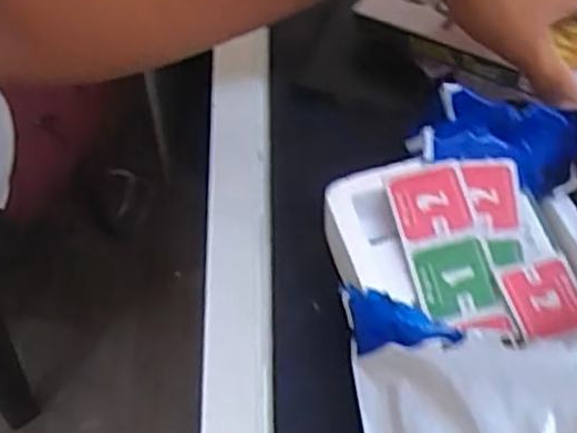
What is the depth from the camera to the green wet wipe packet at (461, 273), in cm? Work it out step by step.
Edge pixels: (418, 288), (491, 270)
Physical span parallel to the image plane ≈ 3.6 cm
Span in the image = sqrt((491 - 418)^2 + (288 - 270)^2) = 75 px
Focal length ≈ 790 px
Depth = focal length * physical span / span in the image = 790 * 3.6 / 75 = 37.9 cm
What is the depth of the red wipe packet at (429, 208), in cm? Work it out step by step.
Edge pixels: (393, 214), (463, 193)
Physical span parallel to the image plane ≈ 3.6 cm
Span in the image = sqrt((463 - 393)^2 + (214 - 193)^2) = 73 px
Depth = focal length * physical span / span in the image = 790 * 3.6 / 73 = 39.0 cm
